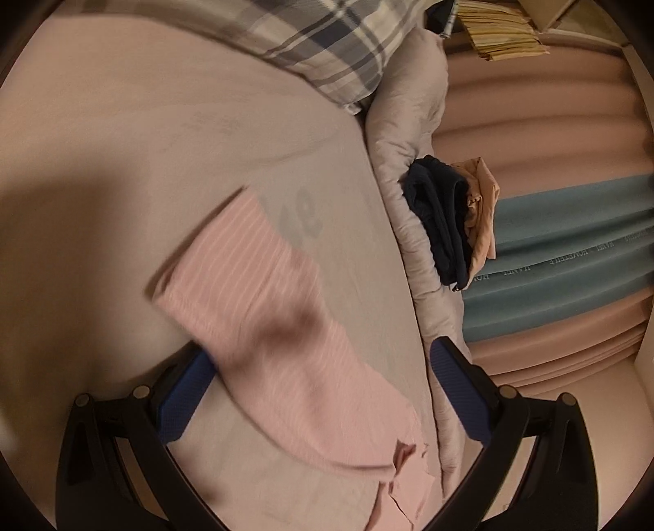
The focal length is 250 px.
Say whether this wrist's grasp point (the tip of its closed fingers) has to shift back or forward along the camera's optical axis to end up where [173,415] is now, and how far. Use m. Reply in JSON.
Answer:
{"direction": "back", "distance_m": 0.065}

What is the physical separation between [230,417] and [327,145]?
1.061ft

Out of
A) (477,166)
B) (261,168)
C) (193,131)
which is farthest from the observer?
(477,166)

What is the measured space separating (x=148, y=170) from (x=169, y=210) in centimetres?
2.9

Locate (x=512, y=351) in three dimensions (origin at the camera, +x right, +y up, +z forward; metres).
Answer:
(1.263, -0.564, 1.307)

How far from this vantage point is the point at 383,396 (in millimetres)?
284

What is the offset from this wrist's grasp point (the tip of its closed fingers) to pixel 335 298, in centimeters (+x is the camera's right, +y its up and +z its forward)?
(0.8, 0.5, 11.7)

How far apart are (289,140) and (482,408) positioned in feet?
0.869

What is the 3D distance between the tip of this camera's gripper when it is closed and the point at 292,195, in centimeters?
14.0

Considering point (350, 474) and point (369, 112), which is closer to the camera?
point (350, 474)

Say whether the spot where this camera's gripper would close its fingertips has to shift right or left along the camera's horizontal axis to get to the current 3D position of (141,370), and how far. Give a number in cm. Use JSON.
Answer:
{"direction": "left", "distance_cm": 8.7}

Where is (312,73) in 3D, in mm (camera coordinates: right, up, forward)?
(-21, 275, 276)

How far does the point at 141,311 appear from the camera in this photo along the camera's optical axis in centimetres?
9.6

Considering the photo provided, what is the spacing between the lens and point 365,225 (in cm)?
36.5

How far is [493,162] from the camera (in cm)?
102.4

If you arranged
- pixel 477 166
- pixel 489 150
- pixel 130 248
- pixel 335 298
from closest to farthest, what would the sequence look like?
pixel 130 248
pixel 335 298
pixel 477 166
pixel 489 150

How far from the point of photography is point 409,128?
454 mm

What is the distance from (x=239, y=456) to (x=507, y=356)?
1.843 meters

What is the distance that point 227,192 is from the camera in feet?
0.523

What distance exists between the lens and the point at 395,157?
464mm

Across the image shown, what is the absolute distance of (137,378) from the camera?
84mm

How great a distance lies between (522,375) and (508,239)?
1063 millimetres

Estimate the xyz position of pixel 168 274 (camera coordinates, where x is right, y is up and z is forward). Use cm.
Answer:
(-7.8, -0.3, 10.6)

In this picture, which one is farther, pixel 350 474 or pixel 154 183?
pixel 350 474

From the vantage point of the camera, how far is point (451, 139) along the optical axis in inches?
42.74

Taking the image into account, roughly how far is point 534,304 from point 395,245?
1345mm
